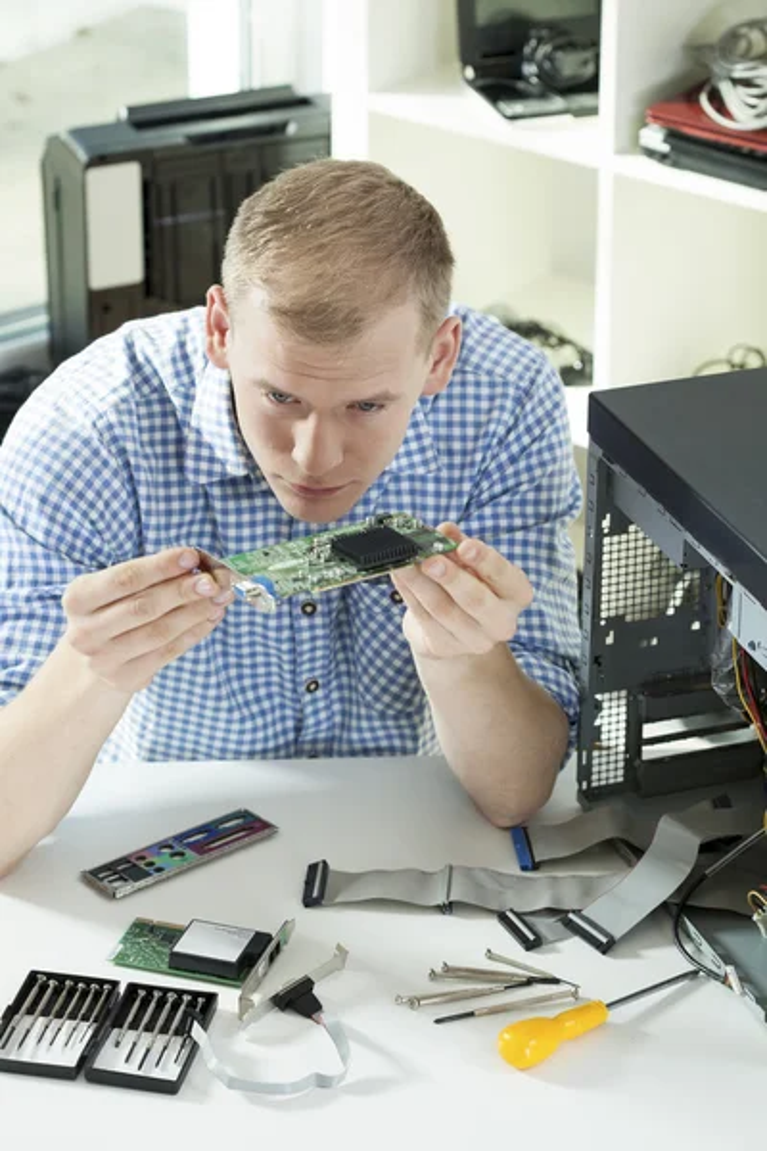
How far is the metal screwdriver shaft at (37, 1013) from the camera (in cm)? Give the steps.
Endpoints: (55, 978), (19, 1047)
True size ≈ 5.6 cm
Size in the image = sqrt((55 - 19)^2 + (1047 - 978)^2) = 78 px
Focal length ≈ 1680 px
Distance = focal length * true size / size in the image = 1680 * 5.6 / 78 = 120.6 cm
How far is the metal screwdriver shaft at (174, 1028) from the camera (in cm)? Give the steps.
Endpoints: (174, 994), (173, 1075)
True size ≈ 5.7 cm
Size in the image = sqrt((174 - 173)^2 + (1075 - 994)^2) = 81 px
Distance = focal length * true size / size in the image = 1680 * 5.7 / 81 = 118.2 cm
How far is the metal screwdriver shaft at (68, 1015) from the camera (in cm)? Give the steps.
Endpoints: (83, 986), (51, 1046)
True size ≈ 4.8 cm
Size in the image = sqrt((83 - 51)^2 + (1046 - 986)^2) = 68 px
Distance = focal length * true size / size in the image = 1680 * 4.8 / 68 = 118.6 cm
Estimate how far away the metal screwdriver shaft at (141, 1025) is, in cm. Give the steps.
Endpoints: (156, 996), (125, 1064)
True size ≈ 5.3 cm
Size in the image = sqrt((156 - 125)^2 + (1064 - 996)^2) = 75 px
Distance = focal length * true size / size in the image = 1680 * 5.3 / 75 = 118.7 cm
